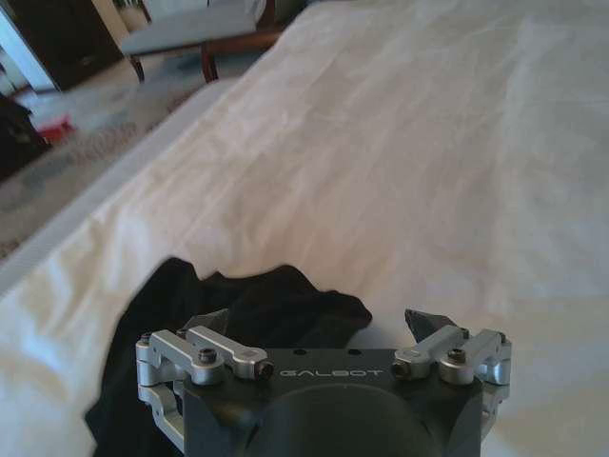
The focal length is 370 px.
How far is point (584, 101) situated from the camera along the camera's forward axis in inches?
20.56

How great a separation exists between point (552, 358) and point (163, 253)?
464 millimetres

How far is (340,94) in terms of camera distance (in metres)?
0.752

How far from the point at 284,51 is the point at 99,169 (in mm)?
1782

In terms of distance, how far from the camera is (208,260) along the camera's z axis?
0.495 meters

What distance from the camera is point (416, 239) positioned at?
43.7 centimetres

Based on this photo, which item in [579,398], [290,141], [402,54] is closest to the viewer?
[579,398]

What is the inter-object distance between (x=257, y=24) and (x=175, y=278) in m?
2.735

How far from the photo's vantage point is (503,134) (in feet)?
1.723

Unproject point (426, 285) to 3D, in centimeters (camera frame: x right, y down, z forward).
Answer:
(13.3, 5.7, 39.1)

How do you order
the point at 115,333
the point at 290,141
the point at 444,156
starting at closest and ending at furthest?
the point at 115,333 → the point at 444,156 → the point at 290,141

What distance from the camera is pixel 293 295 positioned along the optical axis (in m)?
0.365

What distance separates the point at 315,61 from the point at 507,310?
0.770 metres

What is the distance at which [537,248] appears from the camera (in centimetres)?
38.7

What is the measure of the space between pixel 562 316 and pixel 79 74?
5003 millimetres

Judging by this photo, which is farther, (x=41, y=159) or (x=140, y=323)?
(x=41, y=159)

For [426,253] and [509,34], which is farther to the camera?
[509,34]

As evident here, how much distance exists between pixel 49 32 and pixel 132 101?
1619 mm

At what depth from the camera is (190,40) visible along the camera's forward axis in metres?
3.032

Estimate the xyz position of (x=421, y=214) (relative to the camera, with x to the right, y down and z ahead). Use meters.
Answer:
(0.150, -0.020, 0.462)

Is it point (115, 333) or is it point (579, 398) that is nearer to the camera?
point (579, 398)

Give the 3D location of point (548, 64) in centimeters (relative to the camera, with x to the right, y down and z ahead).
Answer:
(41.6, -27.9, 61.9)

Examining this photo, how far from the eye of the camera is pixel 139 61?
11.580 ft
